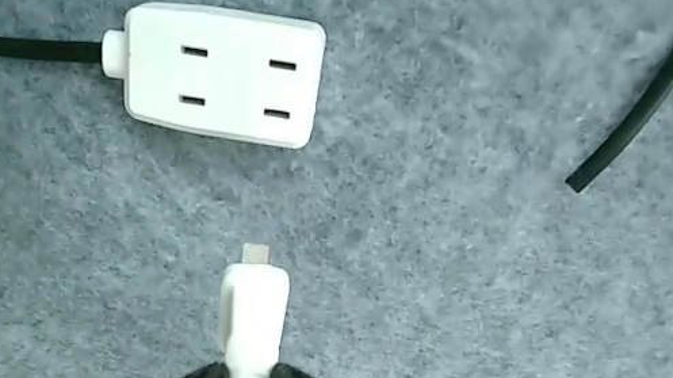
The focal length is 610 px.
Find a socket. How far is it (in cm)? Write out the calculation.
Pixel: (222, 75)
Opposite edges: (102, 54), (319, 87)
Size in the image = sqrt((319 - 102)**2 + (87 - 54)**2) = 219 px
Physical size ~ 6.1 cm
Distance from the camera = focal length * physical size / size in the image = 610 * 6.1 / 219 = 17.0 cm
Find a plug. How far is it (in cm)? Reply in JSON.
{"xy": [251, 308], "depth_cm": 13.4}
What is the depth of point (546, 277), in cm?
20.8
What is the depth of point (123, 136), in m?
0.189
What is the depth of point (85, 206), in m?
0.199
